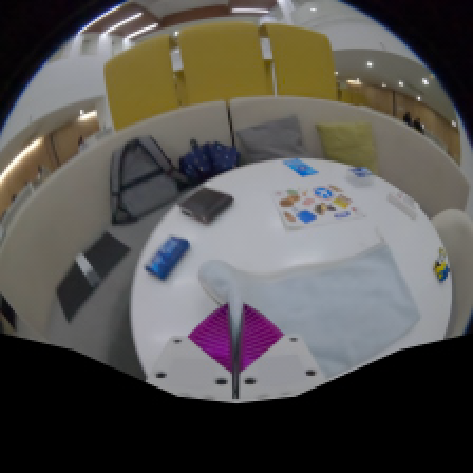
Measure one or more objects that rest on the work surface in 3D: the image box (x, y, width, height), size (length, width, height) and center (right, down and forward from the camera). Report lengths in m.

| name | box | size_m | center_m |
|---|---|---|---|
| blue packet | [146, 236, 44, 43] | [0.090, 0.046, 0.025] | [-0.131, 0.043, 0.343] |

